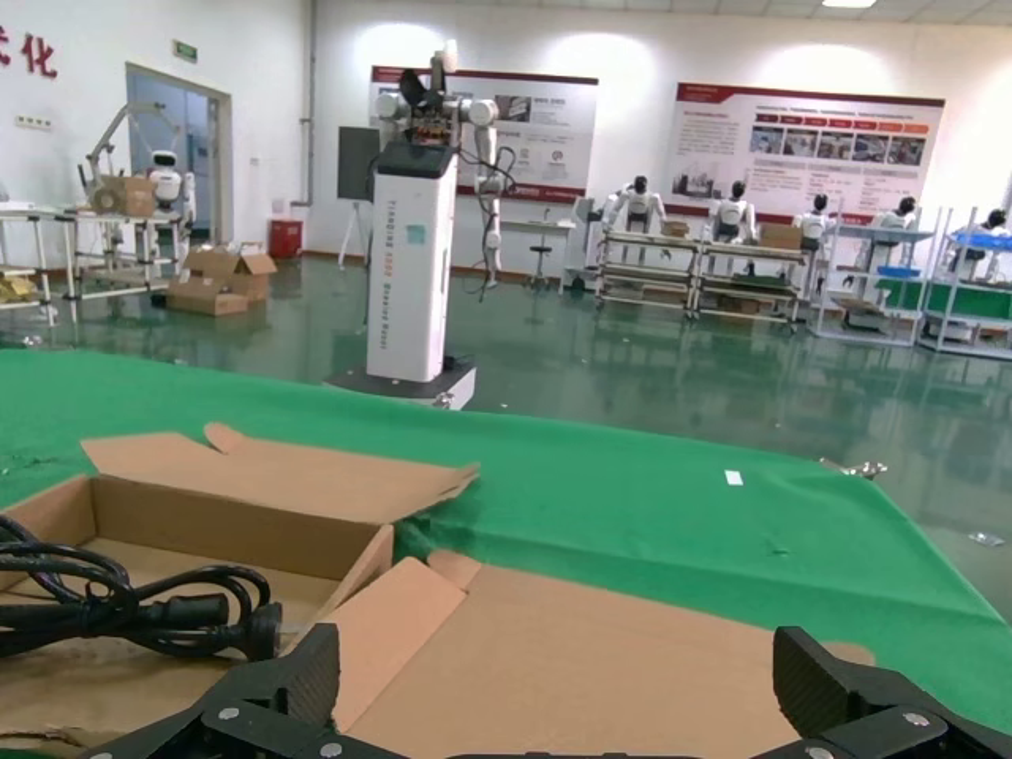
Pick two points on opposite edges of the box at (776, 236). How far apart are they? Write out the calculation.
Actual size ≈ 37.8 cm
Endpoints: (760, 234), (801, 239)
Size in the image = √((801 − 760)² + (239 − 234)²) = 41 px
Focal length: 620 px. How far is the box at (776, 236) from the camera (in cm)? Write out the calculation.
Depth = focal length × actual size ÷ size in the image = 620 × 37.8 ÷ 41 = 571.6 cm
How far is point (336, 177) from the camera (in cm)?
681.6
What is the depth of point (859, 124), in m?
6.01
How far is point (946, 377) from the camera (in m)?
4.74
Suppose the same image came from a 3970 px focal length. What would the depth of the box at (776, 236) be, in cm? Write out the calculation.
Depth = focal length × actual size ÷ size in the image = 3970 × 37.8 ÷ 41 = 3660.1 cm
